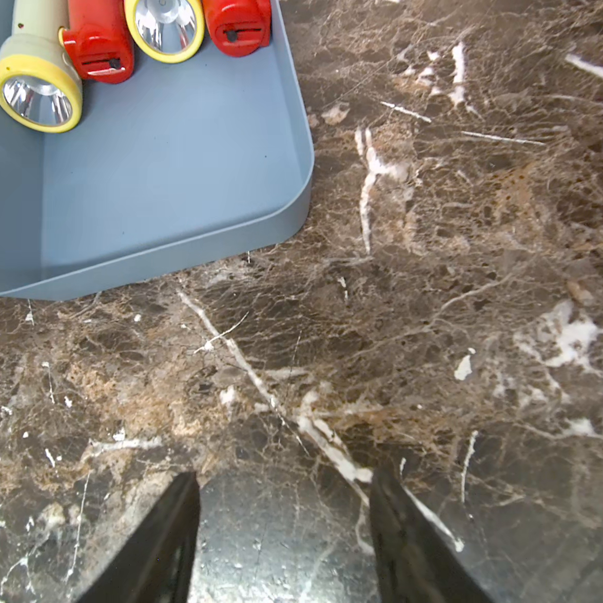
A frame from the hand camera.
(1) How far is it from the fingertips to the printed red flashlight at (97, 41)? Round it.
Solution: 25 cm
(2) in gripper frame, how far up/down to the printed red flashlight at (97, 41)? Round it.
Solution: up: 12 cm
